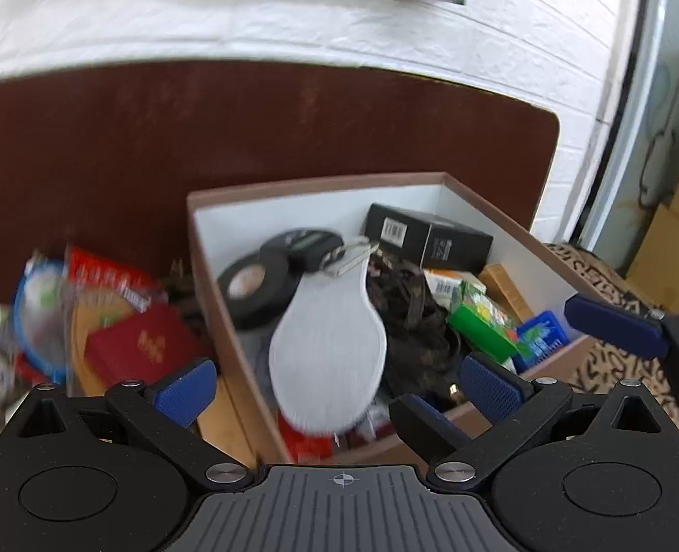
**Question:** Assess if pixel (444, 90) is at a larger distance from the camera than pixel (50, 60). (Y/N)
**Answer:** Y.

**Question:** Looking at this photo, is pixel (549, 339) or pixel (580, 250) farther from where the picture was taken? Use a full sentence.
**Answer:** When pixel (549, 339) and pixel (580, 250) are compared by camera distance, the farther is pixel (580, 250).

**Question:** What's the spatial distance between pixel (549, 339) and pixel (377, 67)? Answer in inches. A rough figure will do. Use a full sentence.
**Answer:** A string stretched from pixel (549, 339) to pixel (377, 67) would measure 12in.

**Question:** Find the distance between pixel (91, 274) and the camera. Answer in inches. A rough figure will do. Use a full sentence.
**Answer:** The distance from the camera to pixel (91, 274) comes out to 12in.

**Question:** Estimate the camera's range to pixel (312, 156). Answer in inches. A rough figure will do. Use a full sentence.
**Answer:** The distance from the camera to pixel (312, 156) comes out to 15in.

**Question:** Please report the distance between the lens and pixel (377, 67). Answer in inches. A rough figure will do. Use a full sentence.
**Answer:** Along the camera's viewing axis, pixel (377, 67) is 14in out.

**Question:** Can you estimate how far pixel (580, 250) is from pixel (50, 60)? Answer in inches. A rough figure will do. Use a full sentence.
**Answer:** The distance of pixel (50, 60) from pixel (580, 250) is about 32in.

